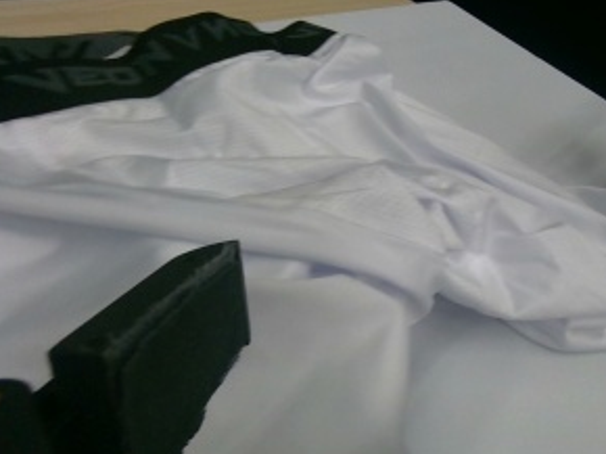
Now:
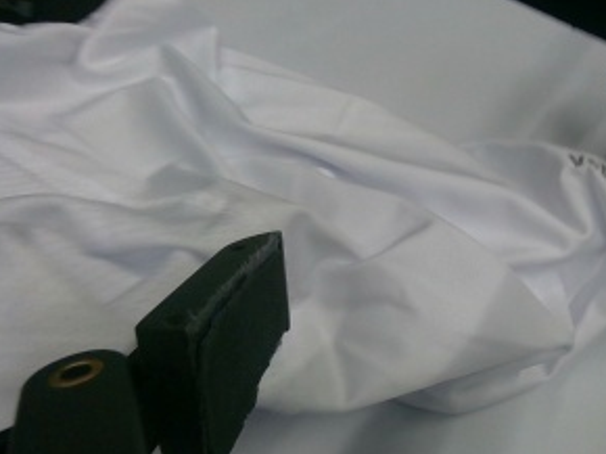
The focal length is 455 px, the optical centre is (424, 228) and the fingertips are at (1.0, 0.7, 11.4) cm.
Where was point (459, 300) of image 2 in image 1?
[583, 270]
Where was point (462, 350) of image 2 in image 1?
[585, 298]
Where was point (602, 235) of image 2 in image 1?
out of view
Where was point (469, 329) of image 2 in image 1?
[589, 287]
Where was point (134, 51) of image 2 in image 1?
[344, 82]
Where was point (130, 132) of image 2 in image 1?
[351, 135]
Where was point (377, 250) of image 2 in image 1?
[532, 230]
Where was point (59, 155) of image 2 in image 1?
[318, 141]
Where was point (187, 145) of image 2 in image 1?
[394, 148]
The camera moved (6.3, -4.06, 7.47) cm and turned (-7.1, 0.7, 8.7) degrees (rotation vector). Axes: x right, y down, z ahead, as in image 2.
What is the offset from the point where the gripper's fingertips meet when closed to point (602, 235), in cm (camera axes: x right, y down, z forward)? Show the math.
In image 1: out of view, so can't triangulate
Depth ≈ 17.8 cm
Right of the camera = (x - centre x) × depth / focal length = (602 - 424) × 17.8 / 455 = 7.0 cm
Down from the camera = (y - centre y) × depth / focal length = (235 - 228) × 17.8 / 455 = 0.3 cm
From the fingertips = (right, down, depth) - fingertips = (7.0, 0.3, 17.8) - (1.0, 0.7, 11.4) = (6.0, -0.4, 6.4) cm
If I closed now, would that point be between the fingertips? no
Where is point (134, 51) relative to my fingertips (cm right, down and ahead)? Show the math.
In image 1: (344, 82)
Lens distortion: small
Without the rotation = (344, 82) rotated by (7.1, -0.7, -8.7) degrees = (308, 32)
Parallax in x = 308 - 134 = 174 px
Pixels from centre = 308 - 424 = -116 px
Depth = (focal length × move right - pixels from centre × move ahead) / parallax = (455 × 6.3 - (-116) × 7.47) / 174 = (2866.5 - (-866.52)) / 174 = 3733.02 / 174 = 21.5 cm
Right of the camera ≈ -13.8 cm
Down from the camera ≈ -8.5 cm
From the fingertips = (right, down, depth) - fingertips = (-13.8, -8.5, 21.5) - (1.0, 0.7, 11.4) = (-14.8, -9.2, 10.1) cm
If I closed now, would that point be between the fingertips? no
